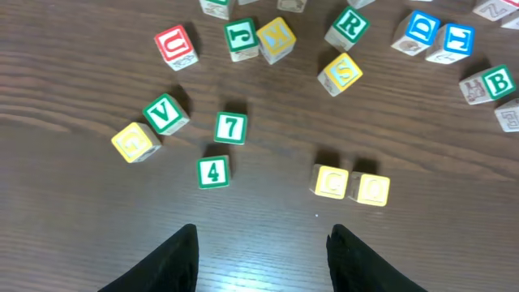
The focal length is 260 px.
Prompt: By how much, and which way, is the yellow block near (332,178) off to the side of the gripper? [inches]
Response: Around 2.9 in right.

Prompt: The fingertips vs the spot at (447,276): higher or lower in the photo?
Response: In the photo, the fingertips appear higher than the spot at (447,276).

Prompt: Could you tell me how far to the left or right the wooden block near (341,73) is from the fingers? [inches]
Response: I'd say 3.2 in right.

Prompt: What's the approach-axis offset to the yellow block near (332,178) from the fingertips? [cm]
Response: About 15.4 cm along the axis.

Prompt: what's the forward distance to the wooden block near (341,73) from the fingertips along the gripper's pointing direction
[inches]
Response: That'd be 8.0 in.

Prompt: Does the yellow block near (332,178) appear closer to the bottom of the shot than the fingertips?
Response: No.

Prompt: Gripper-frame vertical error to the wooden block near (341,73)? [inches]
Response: Move 0.8 in up.

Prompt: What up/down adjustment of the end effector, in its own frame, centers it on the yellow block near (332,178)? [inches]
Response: Go 2.9 in down.

